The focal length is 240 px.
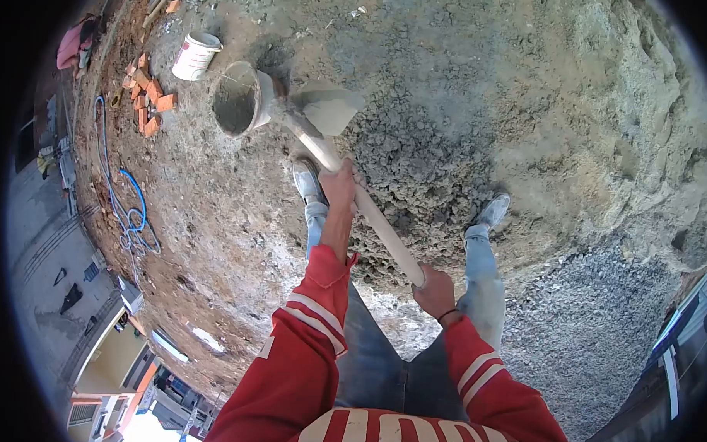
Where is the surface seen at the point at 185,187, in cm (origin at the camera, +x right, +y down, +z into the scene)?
(-106.3, -21.5, 121.3)

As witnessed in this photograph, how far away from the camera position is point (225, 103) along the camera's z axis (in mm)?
755

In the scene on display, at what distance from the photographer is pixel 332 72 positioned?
2.522 feet

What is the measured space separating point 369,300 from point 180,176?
4.596 ft

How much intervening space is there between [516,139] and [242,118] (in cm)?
111.7

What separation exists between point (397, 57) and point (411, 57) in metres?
0.053

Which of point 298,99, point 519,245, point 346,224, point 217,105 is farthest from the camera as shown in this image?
point 519,245

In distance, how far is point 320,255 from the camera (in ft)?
1.293

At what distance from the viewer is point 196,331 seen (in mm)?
3325

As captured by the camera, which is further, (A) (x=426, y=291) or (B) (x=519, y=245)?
(B) (x=519, y=245)

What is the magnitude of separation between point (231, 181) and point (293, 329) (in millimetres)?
1028

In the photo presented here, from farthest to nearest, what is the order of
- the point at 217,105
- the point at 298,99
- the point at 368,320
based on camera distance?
the point at 217,105, the point at 368,320, the point at 298,99

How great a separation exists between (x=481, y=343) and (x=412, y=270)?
211 mm

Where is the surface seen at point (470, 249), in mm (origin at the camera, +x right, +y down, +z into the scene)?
(416, 100, 774)

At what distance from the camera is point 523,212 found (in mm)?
870

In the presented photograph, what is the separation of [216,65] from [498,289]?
4.682 feet

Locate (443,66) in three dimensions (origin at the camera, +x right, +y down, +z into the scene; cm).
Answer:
(32.7, -59.1, 71.2)

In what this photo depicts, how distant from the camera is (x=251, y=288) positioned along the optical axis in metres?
1.578

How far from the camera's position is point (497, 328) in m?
0.448

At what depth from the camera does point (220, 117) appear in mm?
743

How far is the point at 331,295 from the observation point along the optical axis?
14.49 inches

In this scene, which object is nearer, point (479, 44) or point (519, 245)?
point (479, 44)

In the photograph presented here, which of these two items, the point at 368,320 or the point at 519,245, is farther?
the point at 519,245
